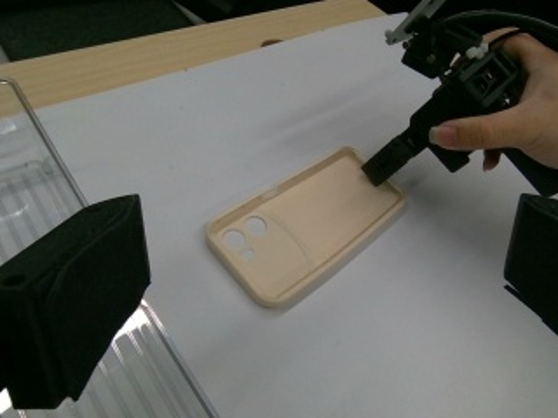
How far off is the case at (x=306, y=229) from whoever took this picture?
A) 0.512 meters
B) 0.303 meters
B
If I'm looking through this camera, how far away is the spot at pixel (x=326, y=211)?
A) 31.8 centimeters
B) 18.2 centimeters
A
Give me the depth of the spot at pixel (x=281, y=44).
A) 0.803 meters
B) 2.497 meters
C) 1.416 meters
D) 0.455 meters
D
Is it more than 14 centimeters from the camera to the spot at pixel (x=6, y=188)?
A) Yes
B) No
A
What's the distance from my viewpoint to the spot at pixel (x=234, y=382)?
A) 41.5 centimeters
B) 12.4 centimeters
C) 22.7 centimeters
C
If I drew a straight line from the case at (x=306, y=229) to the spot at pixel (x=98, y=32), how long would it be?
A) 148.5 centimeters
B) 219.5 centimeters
A
